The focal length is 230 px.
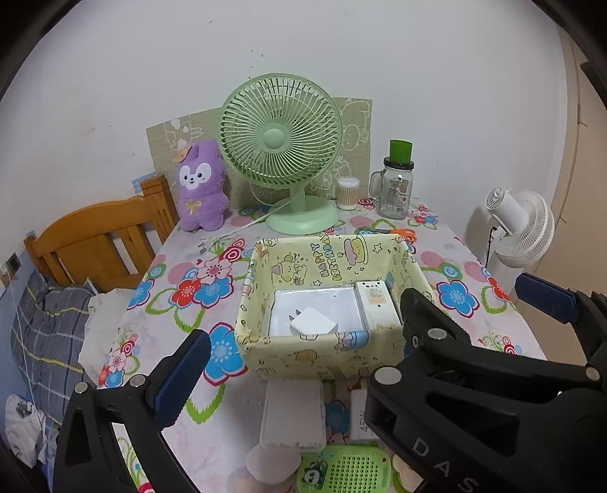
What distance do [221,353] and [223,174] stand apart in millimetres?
412

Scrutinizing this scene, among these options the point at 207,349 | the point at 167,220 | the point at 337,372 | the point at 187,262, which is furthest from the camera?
the point at 167,220

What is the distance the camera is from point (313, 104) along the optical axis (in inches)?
11.92

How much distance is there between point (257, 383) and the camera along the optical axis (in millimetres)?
248

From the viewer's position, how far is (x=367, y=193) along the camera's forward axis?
2.072ft

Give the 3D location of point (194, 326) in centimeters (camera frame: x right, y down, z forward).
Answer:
(-16.7, 9.3, 31.6)

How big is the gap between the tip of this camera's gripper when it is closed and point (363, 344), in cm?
8.4

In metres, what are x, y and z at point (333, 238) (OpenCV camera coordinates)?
(0.036, -0.035, 0.301)

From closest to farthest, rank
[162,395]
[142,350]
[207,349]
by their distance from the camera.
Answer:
[162,395], [207,349], [142,350]

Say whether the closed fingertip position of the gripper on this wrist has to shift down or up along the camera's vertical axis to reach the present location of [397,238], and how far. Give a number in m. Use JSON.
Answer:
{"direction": "up", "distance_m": 0.071}

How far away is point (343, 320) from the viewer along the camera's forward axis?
1.005 feet

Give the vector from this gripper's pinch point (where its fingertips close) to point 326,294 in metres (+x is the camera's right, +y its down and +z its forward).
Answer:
(0.031, 0.008, 0.210)

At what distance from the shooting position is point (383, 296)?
0.310m

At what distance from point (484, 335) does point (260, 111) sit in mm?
490

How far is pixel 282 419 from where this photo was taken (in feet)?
0.585

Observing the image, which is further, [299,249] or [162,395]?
[299,249]

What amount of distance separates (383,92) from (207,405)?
2.383 feet

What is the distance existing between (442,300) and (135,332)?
1.658 ft

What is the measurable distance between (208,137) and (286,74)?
308mm

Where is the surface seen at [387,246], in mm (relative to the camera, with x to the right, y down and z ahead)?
(112, -26, 307)

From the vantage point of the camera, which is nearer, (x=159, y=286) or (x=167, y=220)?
(x=159, y=286)

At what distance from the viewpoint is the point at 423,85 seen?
433 millimetres

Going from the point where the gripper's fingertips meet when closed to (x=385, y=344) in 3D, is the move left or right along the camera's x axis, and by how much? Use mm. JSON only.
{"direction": "right", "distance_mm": 71}

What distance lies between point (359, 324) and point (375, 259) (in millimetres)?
93

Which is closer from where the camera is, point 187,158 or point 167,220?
point 187,158

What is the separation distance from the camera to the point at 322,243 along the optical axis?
0.993 ft

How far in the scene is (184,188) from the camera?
48.1 centimetres
